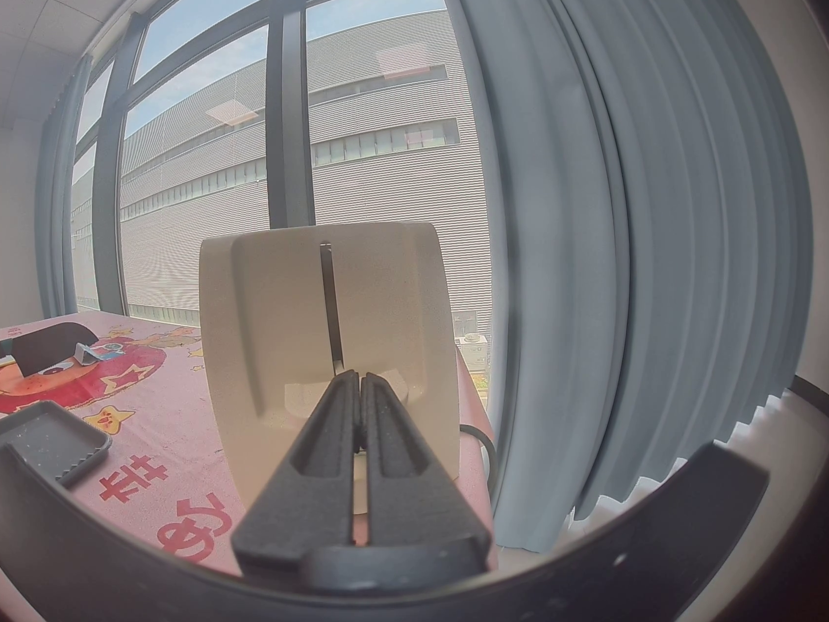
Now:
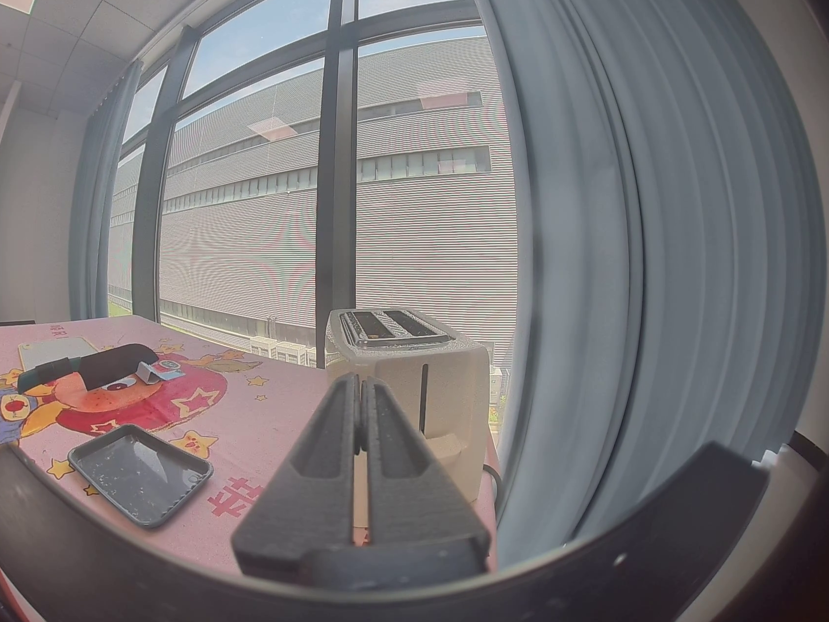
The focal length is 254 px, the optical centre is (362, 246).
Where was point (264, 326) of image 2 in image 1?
hidden
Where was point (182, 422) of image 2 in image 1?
[104, 398]
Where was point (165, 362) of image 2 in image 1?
[109, 345]
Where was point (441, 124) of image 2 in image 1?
[406, 98]
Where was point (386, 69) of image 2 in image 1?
[348, 47]
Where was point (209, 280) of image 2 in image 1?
[177, 279]
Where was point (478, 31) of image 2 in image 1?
[442, 9]
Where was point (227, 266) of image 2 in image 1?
[195, 262]
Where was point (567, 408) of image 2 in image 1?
[565, 381]
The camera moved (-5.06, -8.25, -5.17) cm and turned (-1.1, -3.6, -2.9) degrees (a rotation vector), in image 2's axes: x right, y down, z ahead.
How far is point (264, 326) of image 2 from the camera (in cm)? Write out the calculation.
Match in image 1: hidden, so can't triangulate
Depth by eye ≈ 102.7 cm
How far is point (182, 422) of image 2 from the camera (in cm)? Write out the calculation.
Match in image 1: (104, 398)
Lens distortion: too large to triangulate
Depth by eye ≈ 25.9 cm
